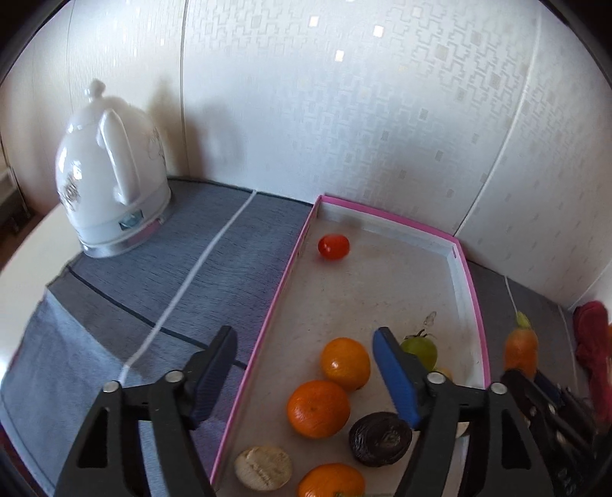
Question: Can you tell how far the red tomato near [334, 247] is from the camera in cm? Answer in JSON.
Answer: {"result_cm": 22.0}

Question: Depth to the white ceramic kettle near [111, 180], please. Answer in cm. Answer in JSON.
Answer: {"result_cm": 15.7}

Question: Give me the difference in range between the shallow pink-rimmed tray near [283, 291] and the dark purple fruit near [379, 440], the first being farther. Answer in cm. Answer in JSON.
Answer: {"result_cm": 7.3}

